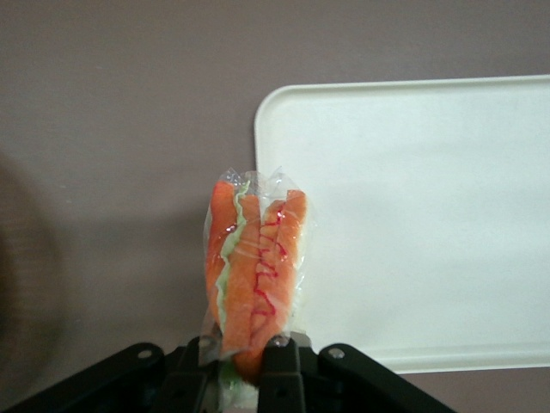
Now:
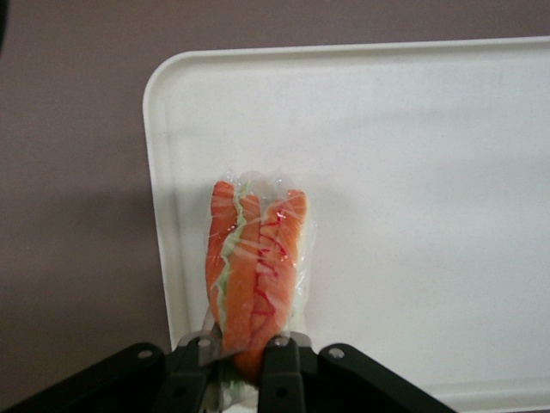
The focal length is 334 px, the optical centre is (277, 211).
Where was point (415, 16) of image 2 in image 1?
[451, 60]
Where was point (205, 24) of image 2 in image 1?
[299, 66]
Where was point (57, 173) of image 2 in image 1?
[185, 173]
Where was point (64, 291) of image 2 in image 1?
[183, 263]
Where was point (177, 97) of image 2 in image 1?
[277, 118]
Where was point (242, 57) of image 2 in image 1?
[326, 89]
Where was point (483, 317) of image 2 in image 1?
[506, 288]
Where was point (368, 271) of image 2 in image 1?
[415, 250]
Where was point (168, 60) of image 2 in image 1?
[275, 92]
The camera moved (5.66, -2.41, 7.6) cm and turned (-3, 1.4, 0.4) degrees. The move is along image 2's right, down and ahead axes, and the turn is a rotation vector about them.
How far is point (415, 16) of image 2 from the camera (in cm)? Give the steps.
Match in image 1: (451, 60)
Lens distortion: small
With the camera's turn undone = (451, 60) rotated by (3, -1.4, -0.4) degrees = (444, 39)
Parallax in x = 444 − 415 = 29 px
Pixels from centre = 444 − 277 = 167 px
Depth = (focal length × move right − pixels from centre × move ahead) / parallax = (334 × 5.66 − 167 × 7.6) / 29 = (1890.44 − 1269.2) / 29 = 621.24 / 29 = 21.4 cm
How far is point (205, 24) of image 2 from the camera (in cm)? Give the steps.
Match in image 1: (299, 66)
Lens distortion: small
With the camera's turn undone = (299, 66) rotated by (3, -1.4, -0.4) degrees = (290, 45)
Parallax in x = 290 − 205 = 85 px
Pixels from centre = 290 − 277 = 13 px
Depth = (focal length × move right − pixels from centre × move ahead) / parallax = (334 × 5.66 − 13 × 7.6) / 85 = (1890.44 − 98.8) / 85 = 1791.64 / 85 = 21.1 cm
